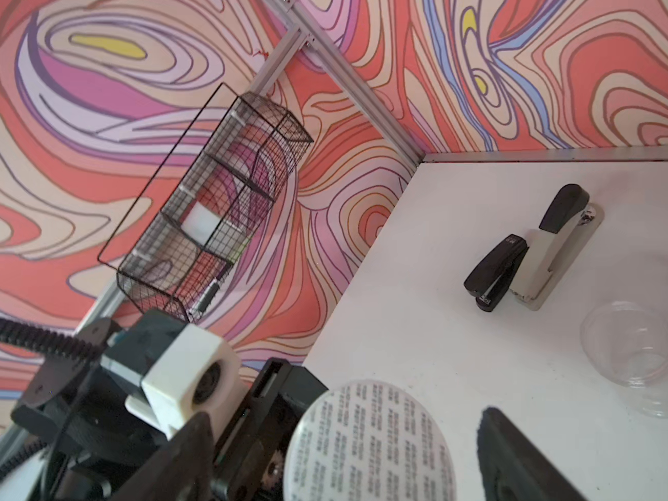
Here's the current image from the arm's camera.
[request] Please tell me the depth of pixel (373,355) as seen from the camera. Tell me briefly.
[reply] 60.9 centimetres, roughly.
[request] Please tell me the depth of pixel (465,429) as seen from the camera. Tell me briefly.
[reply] 43.1 centimetres, roughly.
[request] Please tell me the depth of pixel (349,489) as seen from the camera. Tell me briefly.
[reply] 10.2 centimetres, roughly.
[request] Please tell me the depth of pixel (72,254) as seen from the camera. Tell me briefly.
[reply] 59.2 centimetres, roughly.
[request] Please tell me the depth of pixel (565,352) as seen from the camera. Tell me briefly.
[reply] 38.8 centimetres, roughly.
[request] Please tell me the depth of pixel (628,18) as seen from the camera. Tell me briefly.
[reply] 34.7 centimetres, roughly.
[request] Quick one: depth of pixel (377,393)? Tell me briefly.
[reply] Its depth is about 12.1 centimetres.
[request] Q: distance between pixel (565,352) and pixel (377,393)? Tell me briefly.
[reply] It's about 37.2 centimetres.
